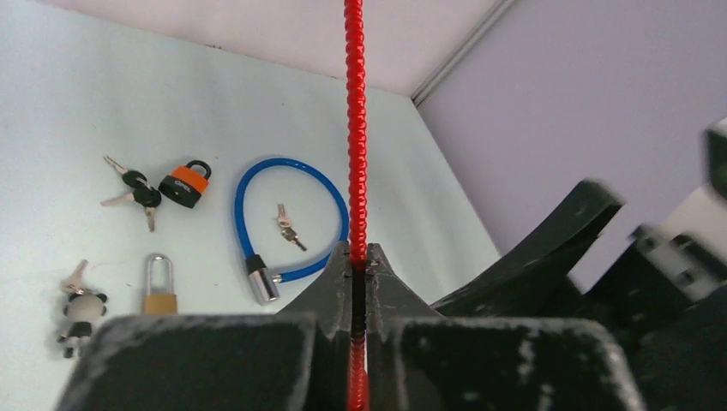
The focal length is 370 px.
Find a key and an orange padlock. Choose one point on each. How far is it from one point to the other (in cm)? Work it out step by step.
Key: pixel (132, 177), depth ≈ 42.5 cm
Orange padlock: pixel (183, 186), depth ≈ 43.8 cm
Gap in the image plane ≈ 5.4 cm
Depth gap = 43.8 - 42.5 = 1.3 cm
Distance = √(gap in the image plane² + depth gap²) = √(5.4² + 1.3²) = 5.6 cm
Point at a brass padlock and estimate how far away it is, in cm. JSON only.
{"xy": [159, 303], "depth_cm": 36.8}
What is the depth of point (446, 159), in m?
0.981
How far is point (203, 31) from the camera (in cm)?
62.1
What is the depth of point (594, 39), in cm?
72.4
